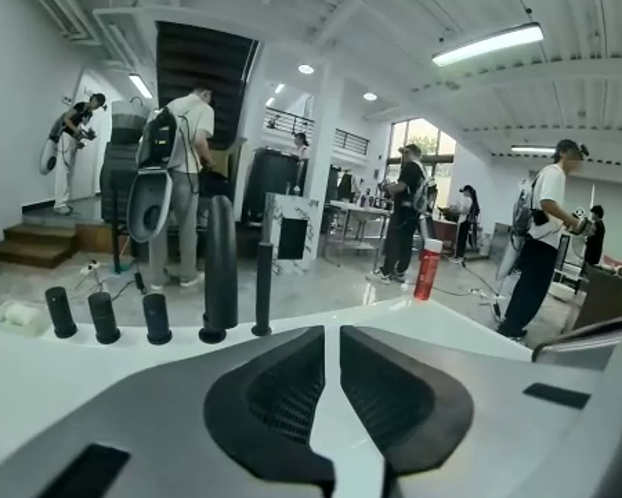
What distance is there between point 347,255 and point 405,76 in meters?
3.575

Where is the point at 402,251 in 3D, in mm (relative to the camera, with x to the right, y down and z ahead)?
(1240, 46, 2672)

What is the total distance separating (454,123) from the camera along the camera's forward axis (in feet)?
12.931

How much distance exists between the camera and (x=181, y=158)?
1.443 metres

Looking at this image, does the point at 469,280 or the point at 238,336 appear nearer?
the point at 238,336

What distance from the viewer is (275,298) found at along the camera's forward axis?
2066 millimetres

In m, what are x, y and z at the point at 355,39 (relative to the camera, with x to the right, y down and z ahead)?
(0.593, -3.133, 2.186)

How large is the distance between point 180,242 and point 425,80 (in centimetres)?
459.6

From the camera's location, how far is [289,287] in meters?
2.333

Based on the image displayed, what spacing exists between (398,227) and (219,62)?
3.891 meters

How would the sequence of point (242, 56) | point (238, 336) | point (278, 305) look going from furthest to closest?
point (242, 56) → point (278, 305) → point (238, 336)

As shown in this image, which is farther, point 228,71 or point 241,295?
point 228,71

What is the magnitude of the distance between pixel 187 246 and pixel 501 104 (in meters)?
5.644

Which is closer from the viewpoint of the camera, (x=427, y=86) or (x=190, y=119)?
(x=190, y=119)

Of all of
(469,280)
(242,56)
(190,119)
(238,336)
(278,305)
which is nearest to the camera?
(238,336)

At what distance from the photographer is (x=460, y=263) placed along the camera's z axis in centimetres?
419.7

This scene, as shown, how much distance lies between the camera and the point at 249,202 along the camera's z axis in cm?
299.7

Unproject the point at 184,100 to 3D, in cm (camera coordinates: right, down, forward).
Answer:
(-112.8, -122.8, 141.2)

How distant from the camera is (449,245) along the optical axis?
15.080 feet

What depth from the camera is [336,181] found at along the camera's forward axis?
11.902 feet

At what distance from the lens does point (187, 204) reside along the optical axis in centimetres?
162.2

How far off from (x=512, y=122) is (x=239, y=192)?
19.309ft

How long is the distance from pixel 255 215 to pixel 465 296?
10.712 ft
